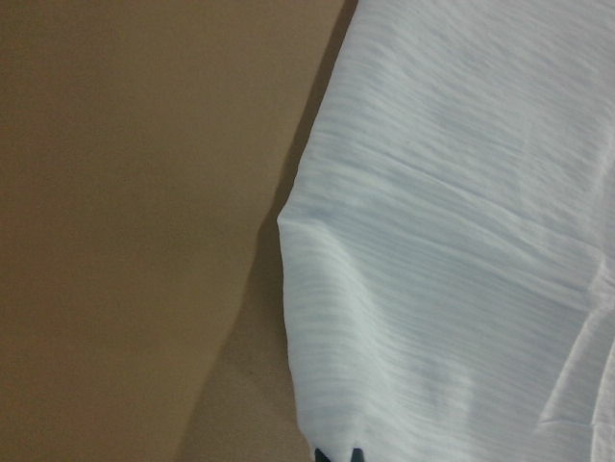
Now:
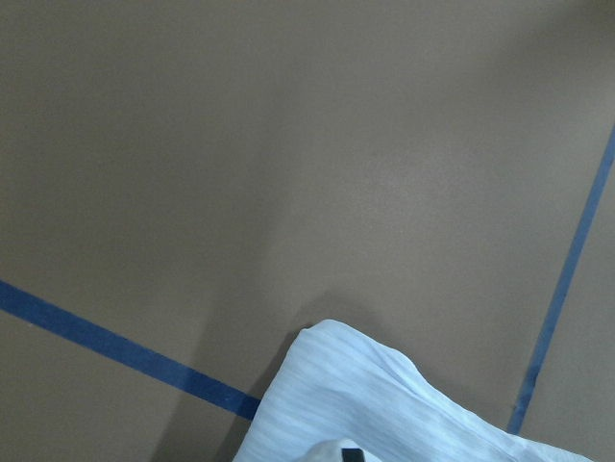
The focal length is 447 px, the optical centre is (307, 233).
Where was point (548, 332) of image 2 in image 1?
out of view
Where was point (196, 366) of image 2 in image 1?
out of view
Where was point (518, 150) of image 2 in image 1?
out of view
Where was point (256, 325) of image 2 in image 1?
out of view
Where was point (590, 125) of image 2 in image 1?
out of view
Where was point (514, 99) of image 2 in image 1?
out of view
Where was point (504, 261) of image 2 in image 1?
out of view
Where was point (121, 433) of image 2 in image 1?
out of view
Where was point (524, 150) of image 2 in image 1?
out of view
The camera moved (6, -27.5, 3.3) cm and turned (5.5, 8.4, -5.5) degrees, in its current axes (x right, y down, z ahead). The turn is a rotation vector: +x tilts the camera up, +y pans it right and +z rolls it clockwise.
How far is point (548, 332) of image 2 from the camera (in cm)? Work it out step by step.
Same point in image 1: out of view, so can't triangulate
Depth ≈ 27.4 cm
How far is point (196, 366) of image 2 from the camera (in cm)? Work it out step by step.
Same point in image 1: out of view, so can't triangulate
Depth ≈ 19.9 cm
